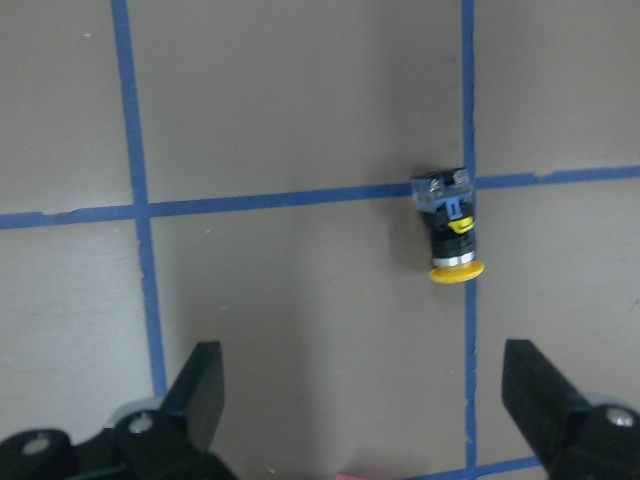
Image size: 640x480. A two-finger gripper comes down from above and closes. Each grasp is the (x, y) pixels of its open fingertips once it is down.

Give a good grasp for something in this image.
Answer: [[401, 246], [484, 198]]

